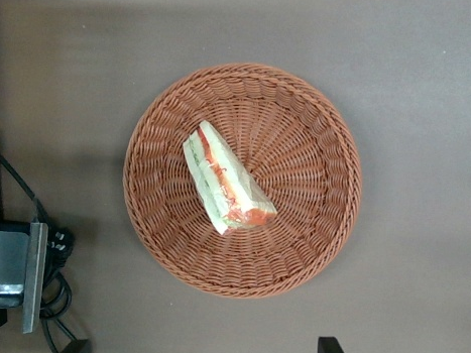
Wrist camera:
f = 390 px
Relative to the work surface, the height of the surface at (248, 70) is 48 mm.
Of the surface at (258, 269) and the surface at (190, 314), the surface at (190, 314) is lower.
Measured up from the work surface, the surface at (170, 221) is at 24 mm.
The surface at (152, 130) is 44 mm above the work surface.
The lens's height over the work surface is 525 mm.
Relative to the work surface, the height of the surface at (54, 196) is 0 mm.
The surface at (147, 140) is 44 mm above the work surface.
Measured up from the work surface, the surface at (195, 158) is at 54 mm.
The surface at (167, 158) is 19 mm above the work surface.
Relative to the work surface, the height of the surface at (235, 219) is 106 mm.
